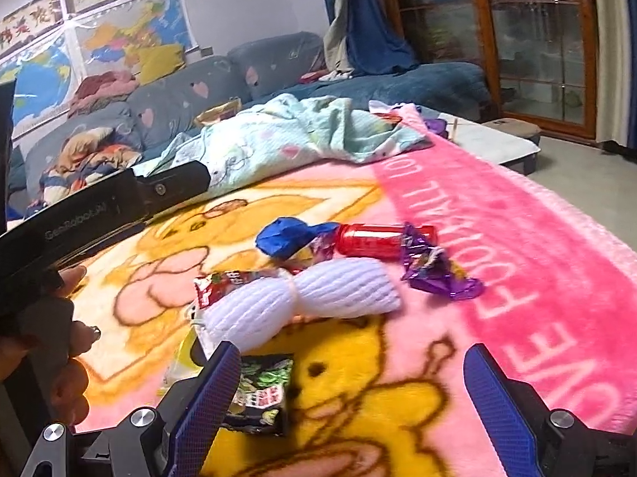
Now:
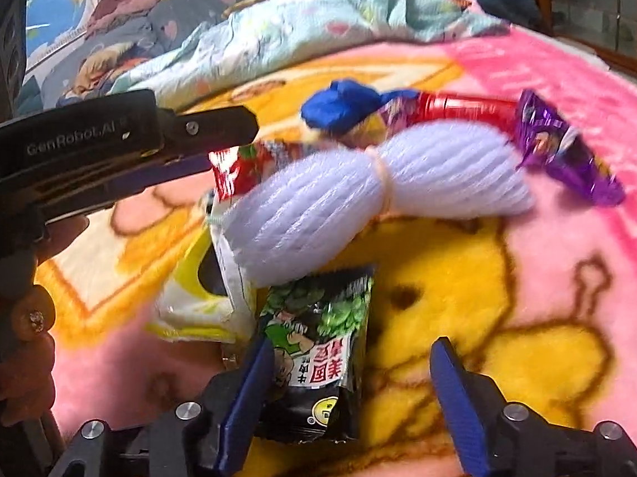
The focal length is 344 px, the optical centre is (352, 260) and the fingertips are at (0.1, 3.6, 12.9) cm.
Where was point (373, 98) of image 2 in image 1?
[306, 232]
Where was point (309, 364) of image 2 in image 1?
[256, 397]
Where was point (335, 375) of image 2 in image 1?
[275, 401]
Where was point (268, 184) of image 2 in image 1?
[228, 297]
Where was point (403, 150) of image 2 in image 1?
[309, 276]
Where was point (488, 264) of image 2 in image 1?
[369, 346]
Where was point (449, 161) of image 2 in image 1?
[338, 282]
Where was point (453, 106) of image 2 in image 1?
[359, 236]
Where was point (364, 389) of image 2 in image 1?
[290, 421]
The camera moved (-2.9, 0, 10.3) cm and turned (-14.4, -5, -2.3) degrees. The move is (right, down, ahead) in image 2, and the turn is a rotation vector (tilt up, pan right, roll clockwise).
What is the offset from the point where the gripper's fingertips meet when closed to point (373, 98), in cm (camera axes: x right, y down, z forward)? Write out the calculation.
In image 1: (306, 232)
Lens distortion: too large to triangulate
Depth ≈ 21.5 cm
Right of the camera ≈ 1.5 cm
Down from the camera ≈ -11.0 cm
Offset = (right, down, depth) − fingertips = (1.5, -11.0, 21.5) − (0.1, 3.6, 12.9) = (1.4, -14.6, 8.6) cm
Between the fingers? no
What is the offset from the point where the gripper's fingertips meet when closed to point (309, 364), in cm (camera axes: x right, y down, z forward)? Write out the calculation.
In image 1: (256, 397)
Lens distortion: too large to triangulate
Depth ≈ 11.7 cm
Right of the camera ≈ -1.5 cm
Down from the camera ≈ 3.7 cm
Offset = (right, down, depth) − fingertips = (-1.5, 3.7, 11.7) − (0.1, 3.6, 12.9) = (-1.6, 0.1, -1.2) cm
Between the fingers? yes
